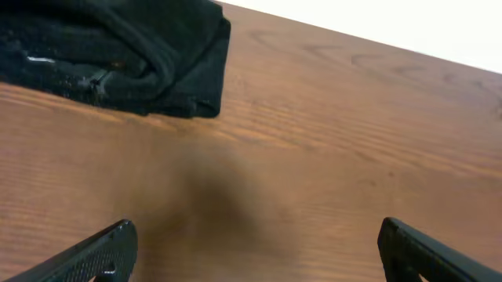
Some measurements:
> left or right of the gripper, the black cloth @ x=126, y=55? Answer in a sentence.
For alignment with the black cloth, the direction of travel is left.
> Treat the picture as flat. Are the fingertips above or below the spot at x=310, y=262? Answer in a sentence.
The fingertips appear above the spot at x=310, y=262 in the picture.
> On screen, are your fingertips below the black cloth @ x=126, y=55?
Yes.
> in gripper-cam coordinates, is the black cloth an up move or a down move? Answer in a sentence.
As shown by the wrist cam, the gripper reaches the black cloth in aim by moving up.
